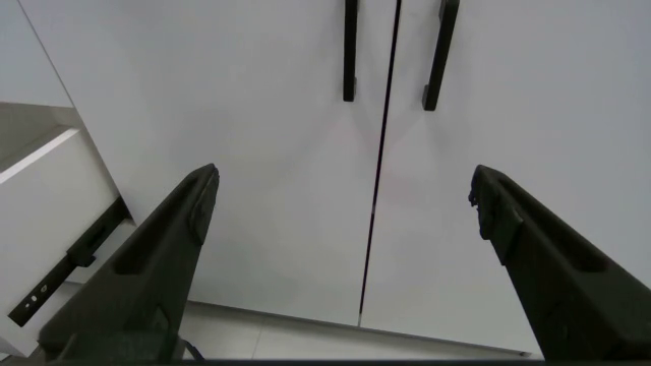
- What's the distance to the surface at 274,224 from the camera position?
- 49.6cm
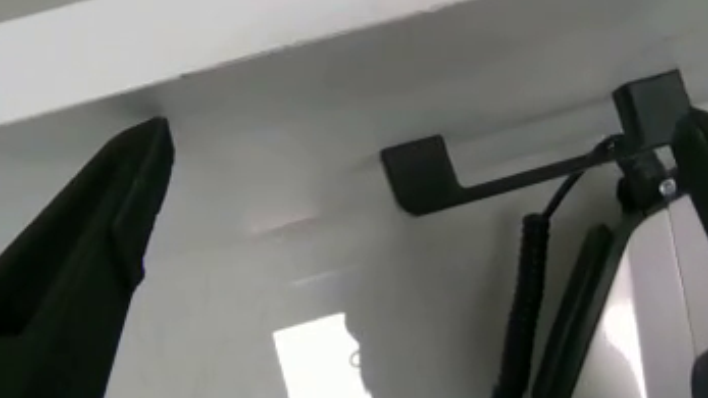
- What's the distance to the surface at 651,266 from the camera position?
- 38.4cm
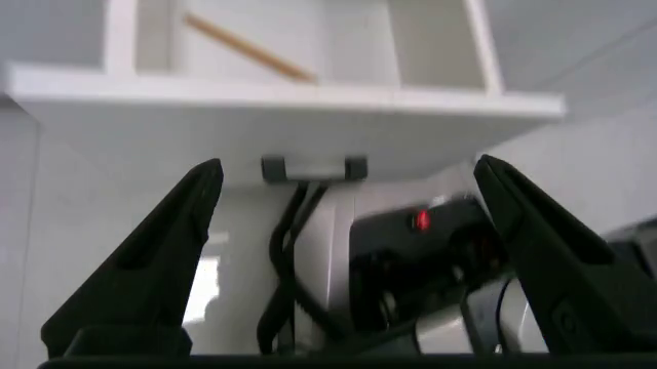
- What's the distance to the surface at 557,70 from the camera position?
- 66.9cm
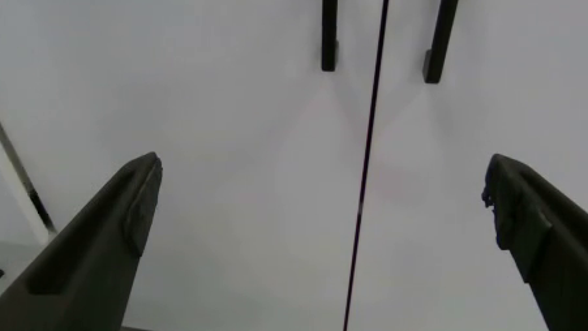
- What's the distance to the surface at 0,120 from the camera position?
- 44.7cm
